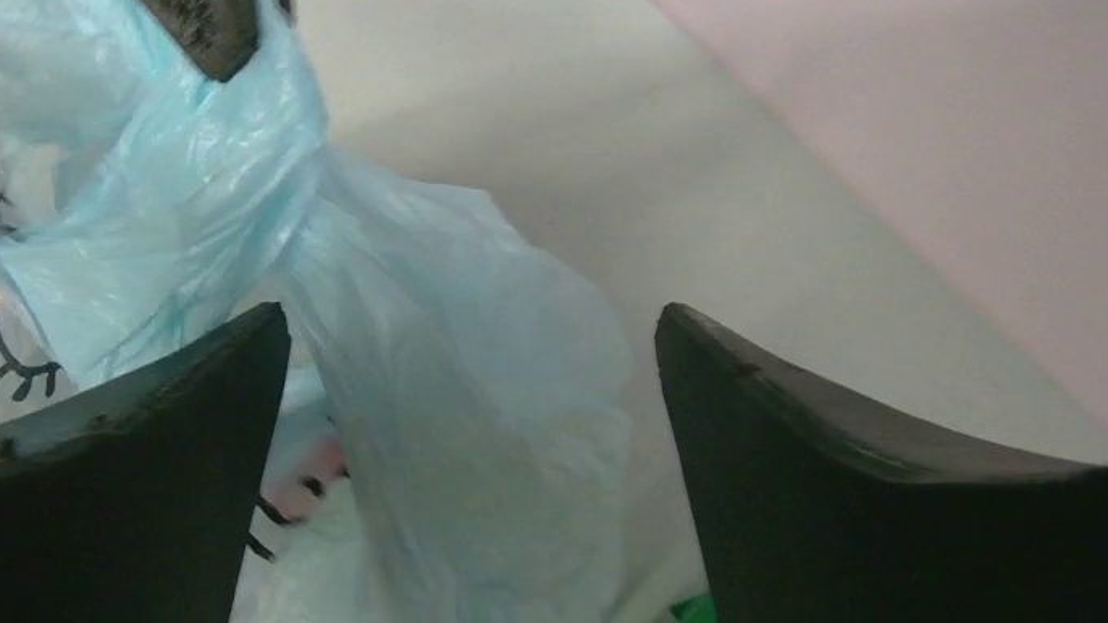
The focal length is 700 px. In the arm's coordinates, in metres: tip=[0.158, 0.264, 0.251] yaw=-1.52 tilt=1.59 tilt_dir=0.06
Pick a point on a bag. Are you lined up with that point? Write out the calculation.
Bag: pixel (138, 196)
Going straight down, the gripper lands at: (317, 592)
Error right in the image: about -0.070 m
Error up in the image: about 0.009 m
Image right, in the arm's axes = (cos(yaw), sin(yaw)) = (cos(-1.52), sin(-1.52)) = (0.051, -0.999)
Image up, in the arm's axes = (-sin(yaw), cos(yaw)) = (0.999, 0.051)
Move = error right * image right + error up * image up = -0.070 * (0.051, -0.999) + 0.009 * (0.999, 0.051) = (0.005, 0.070) m
Target = tip + move = (0.158, 0.264) + (0.005, 0.070) = (0.163, 0.334) m
Length of the move = sqrt(0.005^2 + 0.070^2) = 0.070 m
Lined up (within 0.02 m)? 0.070 >= 0.02, so no
